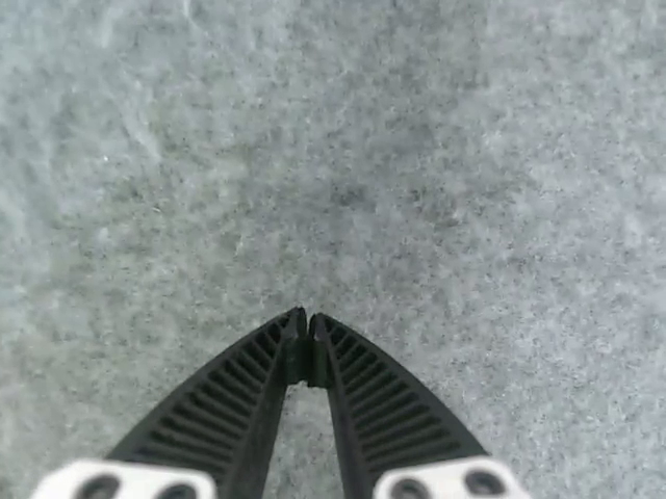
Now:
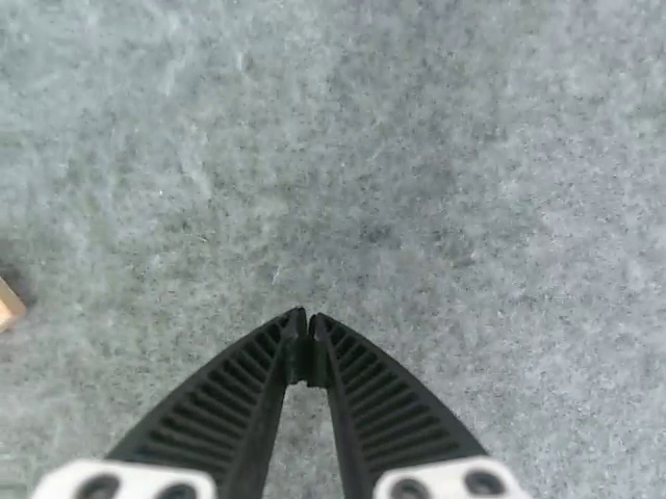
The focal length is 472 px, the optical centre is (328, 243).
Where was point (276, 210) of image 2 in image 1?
[235, 173]
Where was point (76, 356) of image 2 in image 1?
[22, 343]
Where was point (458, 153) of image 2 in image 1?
[435, 103]
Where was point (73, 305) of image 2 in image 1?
[14, 287]
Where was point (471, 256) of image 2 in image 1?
[454, 216]
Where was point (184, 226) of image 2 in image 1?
[134, 195]
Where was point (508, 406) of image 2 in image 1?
[499, 377]
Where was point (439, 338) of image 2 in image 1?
[422, 307]
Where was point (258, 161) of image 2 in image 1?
[213, 120]
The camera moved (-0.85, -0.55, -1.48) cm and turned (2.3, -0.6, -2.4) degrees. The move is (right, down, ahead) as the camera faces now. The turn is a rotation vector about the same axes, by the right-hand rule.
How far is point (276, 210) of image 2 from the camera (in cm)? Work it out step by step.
Match in image 1: (235, 173)
Lens distortion: small
Without the rotation = (235, 173) rotated by (-2.3, 0.6, 2.4) degrees = (243, 189)
Shift in x = 243 - 276 = -33 px
Pixels from centre = 243 - 328 = -85 px
Depth = (focal length × move right - pixels from centre × move ahead) / shift = (472 × (-0.85) - (-85) × (-1.48)) / (-33) = (-401.2 - 125.8) / (-33) = -527 / (-33) = 16.0 cm
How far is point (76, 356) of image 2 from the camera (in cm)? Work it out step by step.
Match in image 1: (22, 343)
Lens distortion: small
Without the rotation = (22, 343) rotated by (-2.3, 0.6, 2.4) degrees = (22, 349)
Shift in x = 22 - 76 = -54 px
Pixels from centre = 22 - 328 = -306 px
Depth = (focal length × move right - pixels from centre × move ahead) / shift = (472 × (-0.85) - (-306) × (-1.48)) / (-54) = (-401.2 - 452.88) / (-54) = -854.08 / (-54) = 15.8 cm
